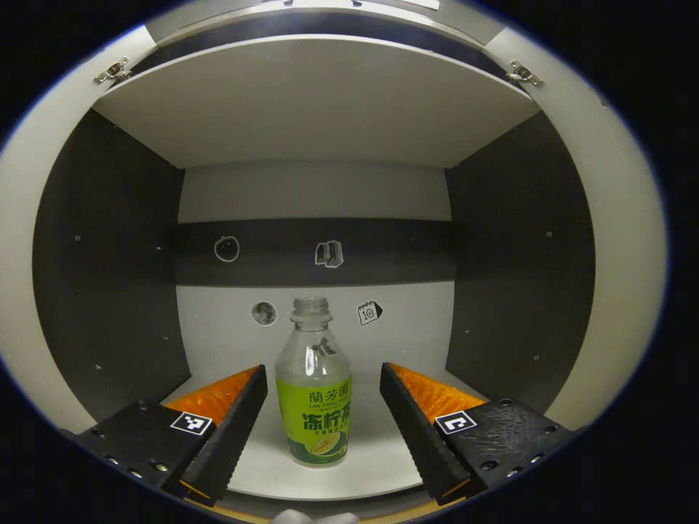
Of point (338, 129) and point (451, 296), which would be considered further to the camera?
point (451, 296)

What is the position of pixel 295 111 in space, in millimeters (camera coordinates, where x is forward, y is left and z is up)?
(209, 56, 196)

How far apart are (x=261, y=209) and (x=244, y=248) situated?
72 mm

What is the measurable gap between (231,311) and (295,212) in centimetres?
20.0

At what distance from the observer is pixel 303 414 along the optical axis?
0.427 feet

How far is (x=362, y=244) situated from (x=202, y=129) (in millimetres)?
298

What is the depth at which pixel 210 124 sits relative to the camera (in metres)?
0.197

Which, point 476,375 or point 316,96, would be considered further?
point 476,375

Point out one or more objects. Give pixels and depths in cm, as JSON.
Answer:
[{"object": "bottle", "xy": [313, 393], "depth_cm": 12.9}]

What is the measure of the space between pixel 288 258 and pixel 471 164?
341 millimetres

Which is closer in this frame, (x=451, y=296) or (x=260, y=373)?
(x=260, y=373)

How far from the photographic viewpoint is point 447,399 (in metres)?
0.093

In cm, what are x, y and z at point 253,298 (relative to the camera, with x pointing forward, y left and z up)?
(32.4, 14.4, -6.3)

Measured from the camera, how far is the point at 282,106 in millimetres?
195

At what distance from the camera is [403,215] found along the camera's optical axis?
372 millimetres

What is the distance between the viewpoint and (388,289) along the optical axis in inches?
14.32

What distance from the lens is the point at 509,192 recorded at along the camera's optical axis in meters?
0.241

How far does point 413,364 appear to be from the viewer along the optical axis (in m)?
0.373
